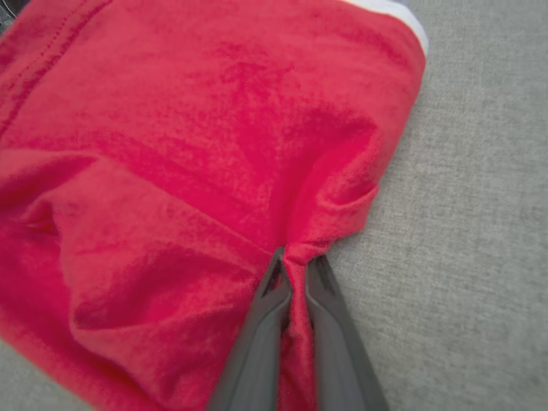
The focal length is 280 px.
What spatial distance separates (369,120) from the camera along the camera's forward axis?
9.8 cm

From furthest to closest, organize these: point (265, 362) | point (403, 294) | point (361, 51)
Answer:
point (361, 51)
point (403, 294)
point (265, 362)

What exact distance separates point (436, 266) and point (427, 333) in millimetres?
21

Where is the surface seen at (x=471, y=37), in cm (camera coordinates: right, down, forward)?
(10.1, -8.6, 14.2)

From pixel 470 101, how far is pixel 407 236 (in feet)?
0.23

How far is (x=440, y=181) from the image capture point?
0.326 ft

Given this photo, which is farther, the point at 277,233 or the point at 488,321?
the point at 277,233

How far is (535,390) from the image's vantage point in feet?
0.20

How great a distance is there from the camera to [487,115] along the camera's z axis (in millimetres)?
110

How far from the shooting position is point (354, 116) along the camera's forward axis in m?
0.10

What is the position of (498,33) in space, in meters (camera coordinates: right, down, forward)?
(0.114, -0.088, 0.139)

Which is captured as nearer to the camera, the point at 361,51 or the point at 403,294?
the point at 403,294

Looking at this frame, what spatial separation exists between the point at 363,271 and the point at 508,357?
4.4cm

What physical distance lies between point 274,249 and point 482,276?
65 mm

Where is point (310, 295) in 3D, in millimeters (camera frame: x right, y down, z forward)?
(10, 24, 74)

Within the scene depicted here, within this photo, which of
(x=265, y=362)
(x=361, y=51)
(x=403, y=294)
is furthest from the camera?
(x=361, y=51)

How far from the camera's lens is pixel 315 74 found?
0.11 metres

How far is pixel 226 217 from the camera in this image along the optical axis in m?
0.10

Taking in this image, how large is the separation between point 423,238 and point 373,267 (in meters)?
0.02

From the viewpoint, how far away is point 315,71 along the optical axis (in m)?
0.11

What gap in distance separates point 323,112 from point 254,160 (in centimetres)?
3.0

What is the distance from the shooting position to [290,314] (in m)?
0.08
